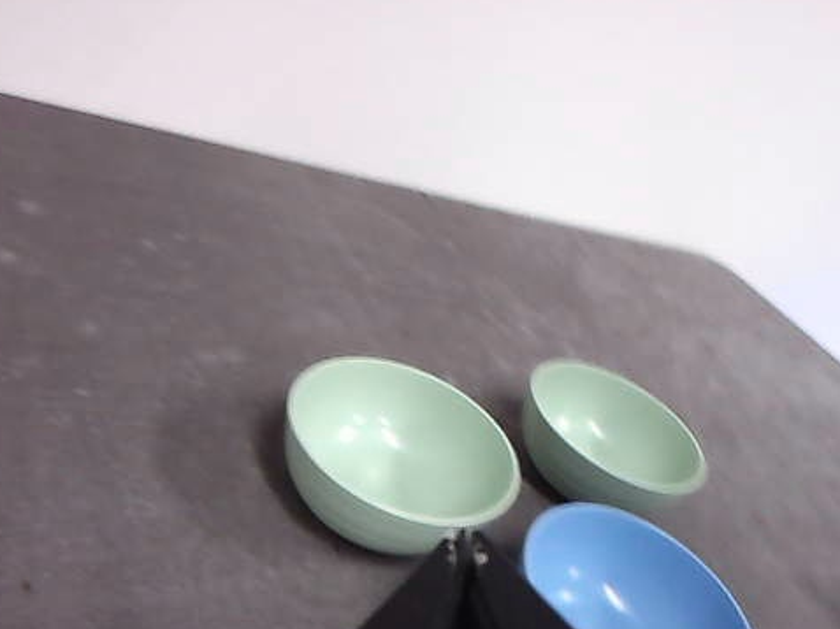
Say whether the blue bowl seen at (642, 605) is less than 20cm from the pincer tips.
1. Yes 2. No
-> 2
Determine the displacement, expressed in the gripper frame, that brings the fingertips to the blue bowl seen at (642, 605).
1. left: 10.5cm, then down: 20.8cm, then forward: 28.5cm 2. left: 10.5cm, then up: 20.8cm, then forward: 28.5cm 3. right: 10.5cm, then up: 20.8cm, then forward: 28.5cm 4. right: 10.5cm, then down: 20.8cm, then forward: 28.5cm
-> 4
